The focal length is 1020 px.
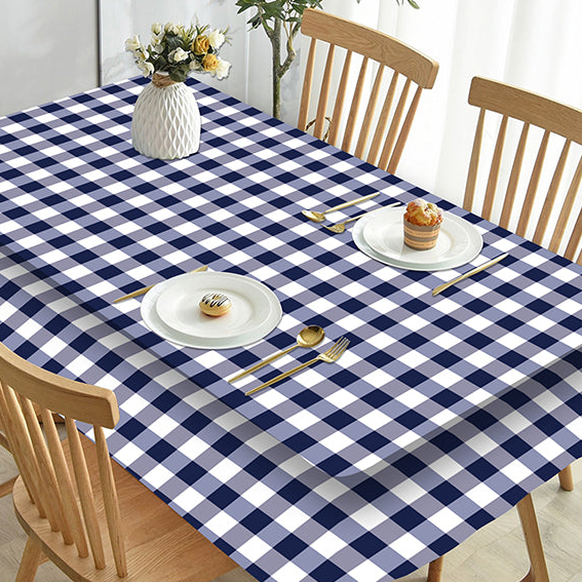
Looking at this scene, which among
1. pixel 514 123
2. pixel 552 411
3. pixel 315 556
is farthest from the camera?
pixel 514 123

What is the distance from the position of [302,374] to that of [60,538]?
0.51 meters

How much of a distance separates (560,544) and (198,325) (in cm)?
120

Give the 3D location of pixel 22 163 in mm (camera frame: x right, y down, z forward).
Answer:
(-600, -284, 2277)

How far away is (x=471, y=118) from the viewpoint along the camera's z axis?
341 cm

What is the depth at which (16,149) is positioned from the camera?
2.34 m

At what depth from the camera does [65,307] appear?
1.85m

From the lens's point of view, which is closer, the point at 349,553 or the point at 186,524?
the point at 349,553

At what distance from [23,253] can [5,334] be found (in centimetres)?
19

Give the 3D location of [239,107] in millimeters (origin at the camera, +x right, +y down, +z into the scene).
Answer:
(-130, -464, 2606)

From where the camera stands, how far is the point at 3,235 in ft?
6.59

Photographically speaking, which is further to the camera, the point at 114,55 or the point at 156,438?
the point at 114,55

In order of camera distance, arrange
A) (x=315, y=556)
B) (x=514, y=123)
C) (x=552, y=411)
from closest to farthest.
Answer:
1. (x=315, y=556)
2. (x=552, y=411)
3. (x=514, y=123)

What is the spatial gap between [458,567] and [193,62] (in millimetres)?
1301

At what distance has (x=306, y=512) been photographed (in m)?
1.49

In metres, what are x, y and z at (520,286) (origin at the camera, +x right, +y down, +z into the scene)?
(0.43, -0.01, 1.95)

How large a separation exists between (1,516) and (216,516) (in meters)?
1.15

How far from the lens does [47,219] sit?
207cm

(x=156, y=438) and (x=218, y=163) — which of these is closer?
(x=156, y=438)

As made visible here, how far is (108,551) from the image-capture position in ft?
5.68

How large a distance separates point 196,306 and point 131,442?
31 cm

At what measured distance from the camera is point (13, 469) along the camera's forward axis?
260 centimetres

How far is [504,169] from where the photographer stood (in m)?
3.34
